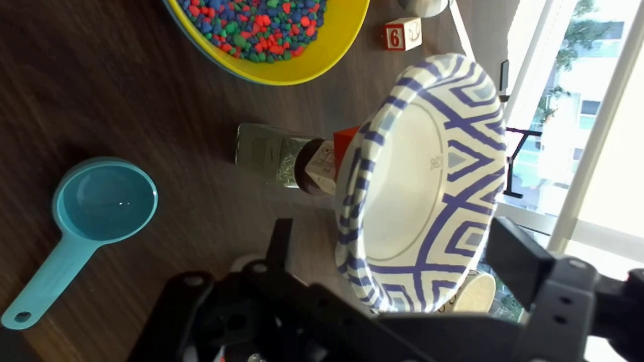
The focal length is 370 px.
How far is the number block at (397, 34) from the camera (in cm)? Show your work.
True size ~ 4.1 cm
Edge pixels: (384, 35), (421, 33)
Size in the image = sqrt((421 - 384)**2 + (35 - 33)**2) = 37 px
Depth = focal length * true size / size in the image = 370 * 4.1 / 37 = 41.0 cm
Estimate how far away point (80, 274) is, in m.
0.28
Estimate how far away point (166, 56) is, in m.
0.28
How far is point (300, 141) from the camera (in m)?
0.27
